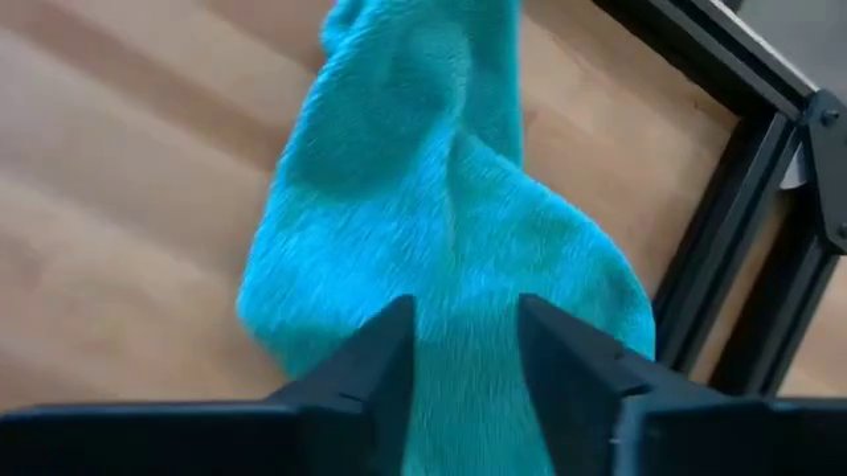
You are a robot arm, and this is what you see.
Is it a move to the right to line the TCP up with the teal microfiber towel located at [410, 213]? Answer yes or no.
No

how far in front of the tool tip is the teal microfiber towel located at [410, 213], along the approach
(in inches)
2.2 inches or so.

